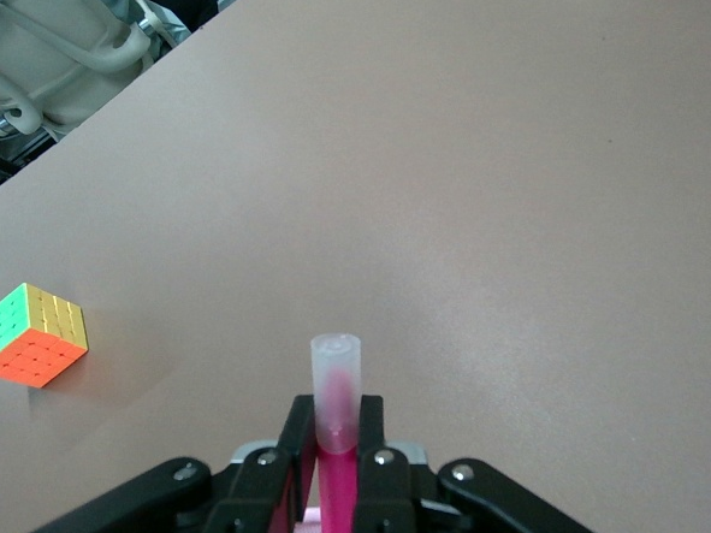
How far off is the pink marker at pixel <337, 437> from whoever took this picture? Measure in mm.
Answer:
roughly 145 mm
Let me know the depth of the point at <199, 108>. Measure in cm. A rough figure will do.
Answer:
roughly 56 cm
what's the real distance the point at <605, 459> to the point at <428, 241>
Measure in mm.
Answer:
roughly 178 mm
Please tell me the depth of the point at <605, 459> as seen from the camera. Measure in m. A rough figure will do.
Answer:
roughly 0.24 m
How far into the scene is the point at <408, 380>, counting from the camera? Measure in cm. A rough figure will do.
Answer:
roughly 30 cm
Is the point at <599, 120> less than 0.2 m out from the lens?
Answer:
nope
